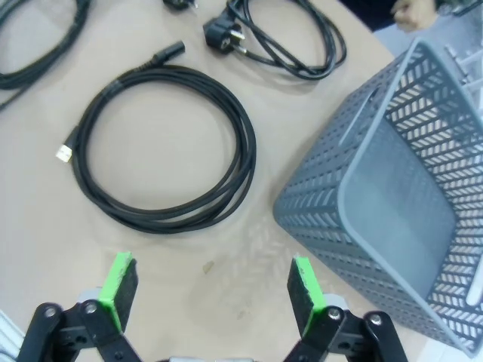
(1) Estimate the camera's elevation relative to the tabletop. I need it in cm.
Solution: 25.2
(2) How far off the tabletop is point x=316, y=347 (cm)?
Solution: 18.3
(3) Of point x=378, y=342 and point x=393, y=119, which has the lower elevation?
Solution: point x=393, y=119
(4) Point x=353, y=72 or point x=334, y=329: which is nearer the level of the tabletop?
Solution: point x=353, y=72
